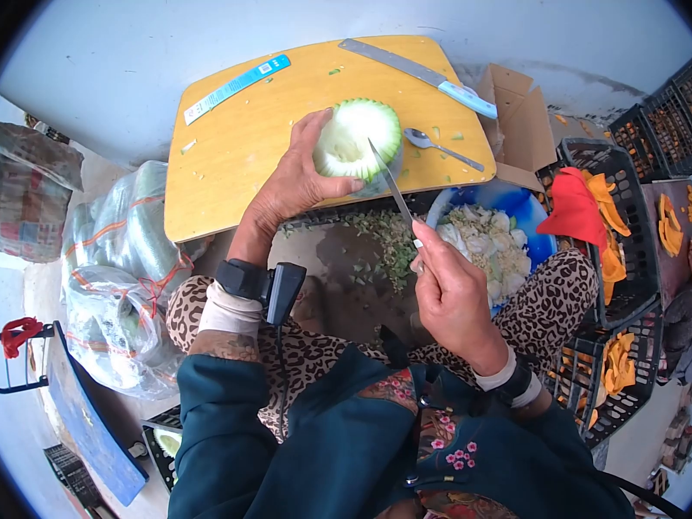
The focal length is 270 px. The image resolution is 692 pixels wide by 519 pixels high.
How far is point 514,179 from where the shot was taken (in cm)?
45.6

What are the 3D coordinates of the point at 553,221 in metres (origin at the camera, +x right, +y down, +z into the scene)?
(0.498, -0.097, 0.495)

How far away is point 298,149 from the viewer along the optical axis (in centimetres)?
27.0

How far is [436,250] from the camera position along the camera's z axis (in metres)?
0.226

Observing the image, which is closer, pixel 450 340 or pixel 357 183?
pixel 450 340

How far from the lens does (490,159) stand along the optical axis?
1.254 ft

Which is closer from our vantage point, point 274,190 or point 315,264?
point 274,190

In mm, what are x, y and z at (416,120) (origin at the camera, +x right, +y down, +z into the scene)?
(115, -236, 393)

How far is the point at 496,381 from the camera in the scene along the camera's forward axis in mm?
230

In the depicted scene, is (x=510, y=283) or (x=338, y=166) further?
(x=510, y=283)

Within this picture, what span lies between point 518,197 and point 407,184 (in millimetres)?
380

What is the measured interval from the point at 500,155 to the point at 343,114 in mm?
623

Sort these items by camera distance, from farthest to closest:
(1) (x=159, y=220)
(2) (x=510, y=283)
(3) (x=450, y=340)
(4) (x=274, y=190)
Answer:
(2) (x=510, y=283) > (1) (x=159, y=220) > (4) (x=274, y=190) > (3) (x=450, y=340)

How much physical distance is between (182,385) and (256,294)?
131 millimetres

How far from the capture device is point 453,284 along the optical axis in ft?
0.703

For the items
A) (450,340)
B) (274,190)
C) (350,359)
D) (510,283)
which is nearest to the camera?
(450,340)

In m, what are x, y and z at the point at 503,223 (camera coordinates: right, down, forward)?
(0.414, -0.098, 0.608)

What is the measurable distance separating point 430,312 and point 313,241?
0.496 m

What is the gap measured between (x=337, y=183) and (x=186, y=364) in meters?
0.247

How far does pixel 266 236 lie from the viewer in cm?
27.4

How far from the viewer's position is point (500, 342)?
0.772 feet

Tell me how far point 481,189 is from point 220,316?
626 mm

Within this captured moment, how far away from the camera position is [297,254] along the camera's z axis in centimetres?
68.7
